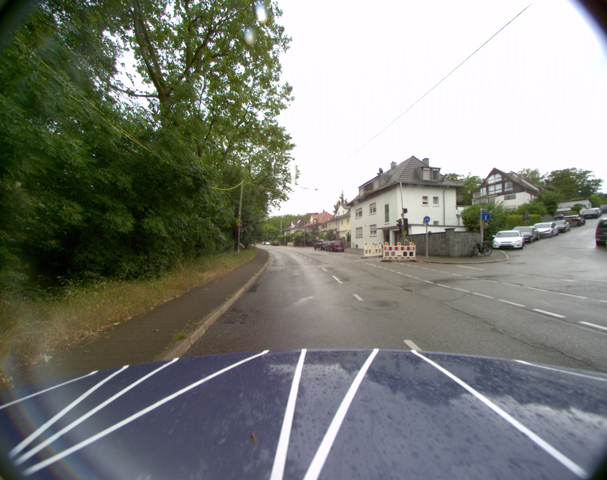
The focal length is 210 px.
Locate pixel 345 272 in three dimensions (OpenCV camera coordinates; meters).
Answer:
(2.07, 1.51, 10.81)

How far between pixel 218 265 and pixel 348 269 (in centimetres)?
697

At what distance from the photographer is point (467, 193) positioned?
67823 millimetres

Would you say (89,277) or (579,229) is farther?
(579,229)

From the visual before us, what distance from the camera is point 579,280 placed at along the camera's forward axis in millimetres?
7298

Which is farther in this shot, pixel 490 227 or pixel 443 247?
pixel 490 227

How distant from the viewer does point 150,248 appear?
6.96 metres

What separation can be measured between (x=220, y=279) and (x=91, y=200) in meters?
4.74

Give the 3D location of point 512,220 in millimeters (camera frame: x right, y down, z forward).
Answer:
(23945, -2556, 24492)

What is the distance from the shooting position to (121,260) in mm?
6042

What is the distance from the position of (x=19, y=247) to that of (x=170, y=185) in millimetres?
2969

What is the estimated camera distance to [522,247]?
16891mm

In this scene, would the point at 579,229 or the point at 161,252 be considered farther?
the point at 579,229

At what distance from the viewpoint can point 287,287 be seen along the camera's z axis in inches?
304

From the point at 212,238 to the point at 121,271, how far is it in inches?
155

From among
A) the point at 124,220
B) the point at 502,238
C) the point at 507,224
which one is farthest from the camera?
the point at 507,224

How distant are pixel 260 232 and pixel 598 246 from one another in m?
30.2

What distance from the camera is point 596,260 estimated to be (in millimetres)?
11022

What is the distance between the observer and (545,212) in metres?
32.2

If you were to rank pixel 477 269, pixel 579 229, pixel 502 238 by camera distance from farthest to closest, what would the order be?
pixel 579 229 > pixel 502 238 > pixel 477 269

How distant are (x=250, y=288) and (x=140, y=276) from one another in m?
3.38

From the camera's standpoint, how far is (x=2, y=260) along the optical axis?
345 cm

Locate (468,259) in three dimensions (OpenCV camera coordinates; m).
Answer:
(10.45, 1.07, 13.58)
